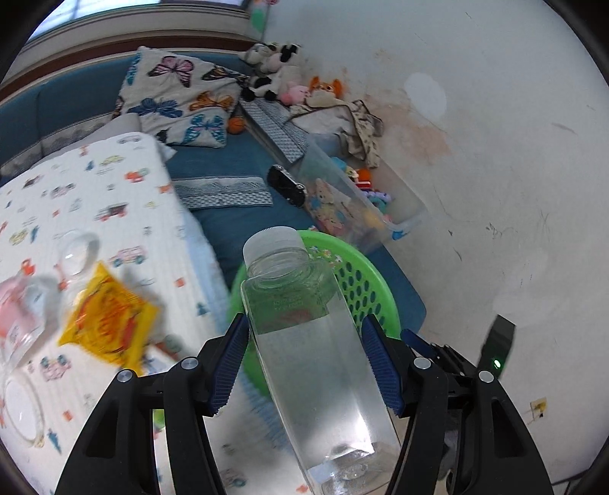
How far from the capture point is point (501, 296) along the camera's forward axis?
62.4 centimetres

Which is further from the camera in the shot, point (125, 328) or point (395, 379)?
point (125, 328)

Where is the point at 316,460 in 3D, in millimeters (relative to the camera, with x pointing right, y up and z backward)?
(6, -101, -85)

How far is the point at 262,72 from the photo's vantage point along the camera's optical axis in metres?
0.91

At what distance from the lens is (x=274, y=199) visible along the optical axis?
82.5 centimetres

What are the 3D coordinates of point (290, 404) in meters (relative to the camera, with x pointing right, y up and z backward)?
(-0.006, -0.070, -0.097)

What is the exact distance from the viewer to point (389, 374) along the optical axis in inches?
3.05

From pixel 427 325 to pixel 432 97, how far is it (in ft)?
3.02

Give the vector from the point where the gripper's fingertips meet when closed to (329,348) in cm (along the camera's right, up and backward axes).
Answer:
(1.3, -0.9, 2.2)

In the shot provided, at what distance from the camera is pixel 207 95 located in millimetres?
800

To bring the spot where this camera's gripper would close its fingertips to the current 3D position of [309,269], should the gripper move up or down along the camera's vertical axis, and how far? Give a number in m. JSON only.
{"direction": "up", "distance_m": 0.030}

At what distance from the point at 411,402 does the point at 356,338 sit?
2.09 inches

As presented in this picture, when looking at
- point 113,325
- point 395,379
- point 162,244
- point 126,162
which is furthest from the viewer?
point 126,162

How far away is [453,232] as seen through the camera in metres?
0.72

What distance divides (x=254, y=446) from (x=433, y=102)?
0.99 metres

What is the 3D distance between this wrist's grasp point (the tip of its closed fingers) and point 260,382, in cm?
14.6

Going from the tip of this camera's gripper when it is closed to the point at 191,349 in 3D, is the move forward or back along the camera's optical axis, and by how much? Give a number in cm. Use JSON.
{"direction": "forward", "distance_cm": 8.6}

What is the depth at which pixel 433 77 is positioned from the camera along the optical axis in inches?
21.56

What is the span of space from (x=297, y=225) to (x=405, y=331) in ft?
1.89

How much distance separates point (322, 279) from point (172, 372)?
3.24 inches

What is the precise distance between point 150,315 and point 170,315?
4.1 centimetres

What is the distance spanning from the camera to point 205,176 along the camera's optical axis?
770 mm

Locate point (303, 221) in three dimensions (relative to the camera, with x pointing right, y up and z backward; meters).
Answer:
(0.000, 0.131, -0.816)

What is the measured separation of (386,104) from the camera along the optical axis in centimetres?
73.2

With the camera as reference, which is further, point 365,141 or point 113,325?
point 365,141

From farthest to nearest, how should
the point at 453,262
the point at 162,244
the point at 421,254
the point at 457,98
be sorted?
the point at 421,254 > the point at 453,262 > the point at 457,98 > the point at 162,244

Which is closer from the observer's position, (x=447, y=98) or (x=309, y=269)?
(x=309, y=269)
